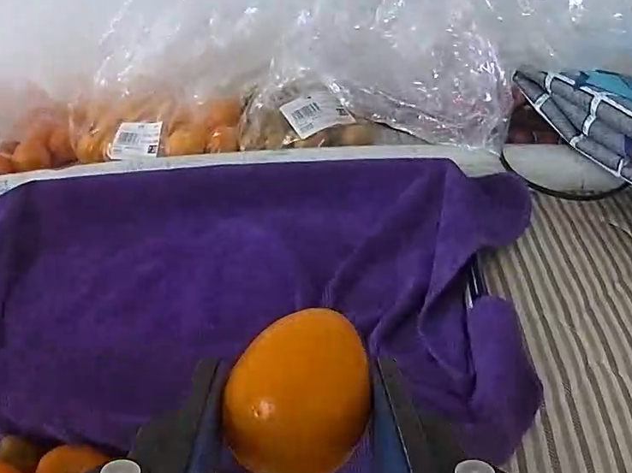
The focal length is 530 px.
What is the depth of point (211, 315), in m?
0.296
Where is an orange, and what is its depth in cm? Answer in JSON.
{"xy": [294, 407], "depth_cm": 10.1}
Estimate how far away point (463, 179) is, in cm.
32.1
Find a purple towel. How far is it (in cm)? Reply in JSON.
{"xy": [108, 280], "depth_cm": 33.2}
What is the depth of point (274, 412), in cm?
10.0
